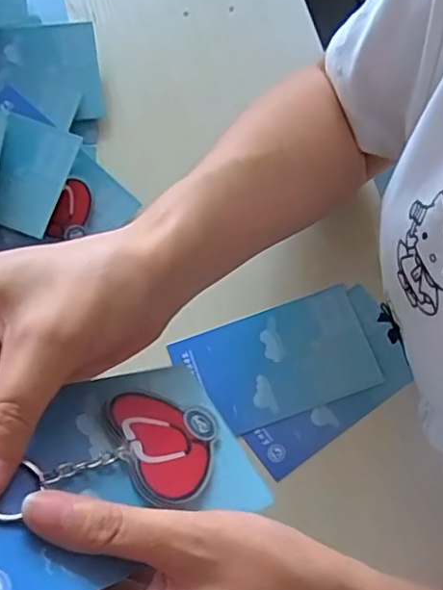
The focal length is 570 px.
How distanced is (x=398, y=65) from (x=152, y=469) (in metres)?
0.246

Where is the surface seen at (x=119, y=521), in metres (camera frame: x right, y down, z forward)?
(-0.033, 0.075, 0.181)

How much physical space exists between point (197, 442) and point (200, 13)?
43.8 centimetres

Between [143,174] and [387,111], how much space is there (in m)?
0.223

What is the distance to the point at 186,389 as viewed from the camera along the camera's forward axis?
263 millimetres

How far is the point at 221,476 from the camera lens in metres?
0.236

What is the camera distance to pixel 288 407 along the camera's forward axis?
0.387 meters

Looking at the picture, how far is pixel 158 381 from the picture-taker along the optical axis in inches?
10.22

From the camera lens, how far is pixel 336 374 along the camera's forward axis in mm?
393

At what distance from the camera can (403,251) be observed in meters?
0.297

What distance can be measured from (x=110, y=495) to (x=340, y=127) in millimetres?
261

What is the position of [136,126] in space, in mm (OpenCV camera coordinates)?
(-68, -131, 519)

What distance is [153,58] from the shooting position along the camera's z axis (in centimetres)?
54.1

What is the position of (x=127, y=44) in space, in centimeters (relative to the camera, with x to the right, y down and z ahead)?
(-7.5, -19.8, 53.6)

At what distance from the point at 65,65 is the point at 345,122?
0.254 metres

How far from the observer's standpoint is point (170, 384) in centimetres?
26.2

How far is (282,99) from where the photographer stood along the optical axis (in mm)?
368
